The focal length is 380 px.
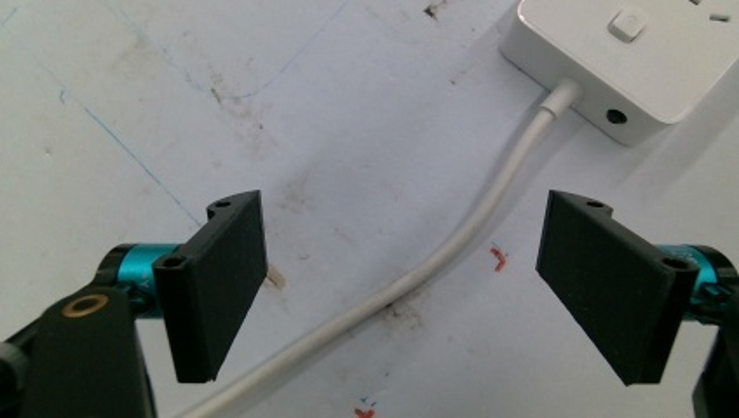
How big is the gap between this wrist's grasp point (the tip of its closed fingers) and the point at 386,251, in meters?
0.078

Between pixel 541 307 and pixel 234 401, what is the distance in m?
0.156

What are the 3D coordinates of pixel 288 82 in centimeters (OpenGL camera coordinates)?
(-4.5, 7.0, -20.9)

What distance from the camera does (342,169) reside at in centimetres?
19.8

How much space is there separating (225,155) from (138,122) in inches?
2.27

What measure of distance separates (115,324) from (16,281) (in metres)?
0.214

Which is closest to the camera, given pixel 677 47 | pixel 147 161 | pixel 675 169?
pixel 677 47

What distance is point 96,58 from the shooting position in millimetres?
224

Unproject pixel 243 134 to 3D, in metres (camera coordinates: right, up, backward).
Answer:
(-0.069, 0.041, -0.207)

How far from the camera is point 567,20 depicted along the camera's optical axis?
0.167 meters

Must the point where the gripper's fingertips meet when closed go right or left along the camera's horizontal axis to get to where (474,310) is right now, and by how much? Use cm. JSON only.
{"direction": "right", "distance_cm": 4.1}

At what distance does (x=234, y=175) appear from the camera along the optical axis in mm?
204

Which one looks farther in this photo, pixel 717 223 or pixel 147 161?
pixel 147 161

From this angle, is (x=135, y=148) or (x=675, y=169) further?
(x=135, y=148)

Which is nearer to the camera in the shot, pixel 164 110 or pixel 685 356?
pixel 685 356

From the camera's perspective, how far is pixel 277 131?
0.673 feet

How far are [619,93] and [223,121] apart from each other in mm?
194

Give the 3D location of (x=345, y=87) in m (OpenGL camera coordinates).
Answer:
(-0.013, 0.066, -0.205)

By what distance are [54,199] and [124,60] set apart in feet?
0.294

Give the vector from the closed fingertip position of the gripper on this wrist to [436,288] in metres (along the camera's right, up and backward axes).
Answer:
(0.023, -0.031, -0.071)

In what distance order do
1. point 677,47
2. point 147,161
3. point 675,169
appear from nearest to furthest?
point 677,47 < point 675,169 < point 147,161

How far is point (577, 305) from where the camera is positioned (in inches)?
3.64

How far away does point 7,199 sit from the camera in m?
0.215

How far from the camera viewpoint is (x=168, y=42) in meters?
0.220

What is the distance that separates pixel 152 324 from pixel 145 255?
0.141 meters

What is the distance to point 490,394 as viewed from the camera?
17.6cm

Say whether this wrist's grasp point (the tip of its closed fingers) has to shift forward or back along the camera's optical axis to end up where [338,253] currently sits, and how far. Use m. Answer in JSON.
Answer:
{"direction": "forward", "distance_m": 0.079}
